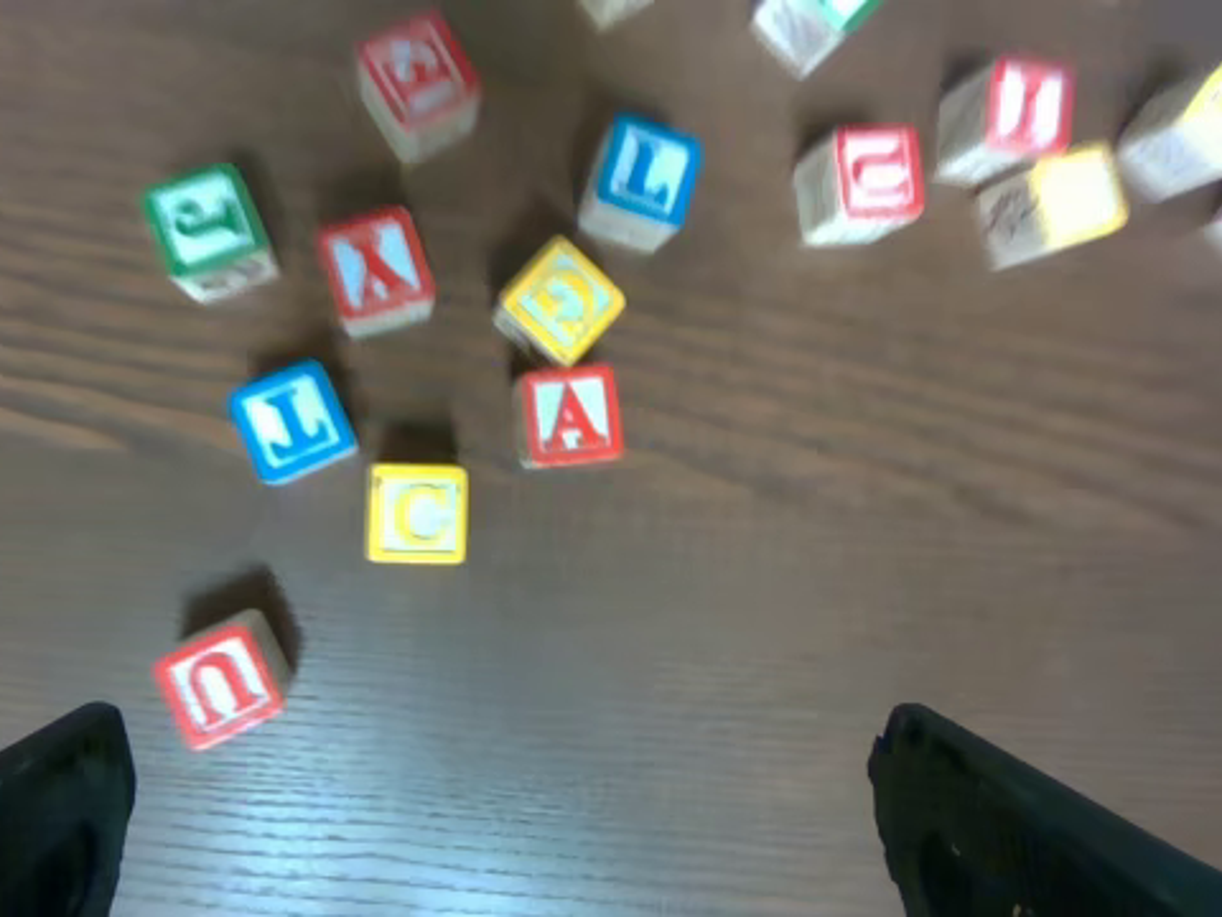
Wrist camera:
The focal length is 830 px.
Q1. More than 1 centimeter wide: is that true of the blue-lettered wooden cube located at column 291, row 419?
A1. Yep

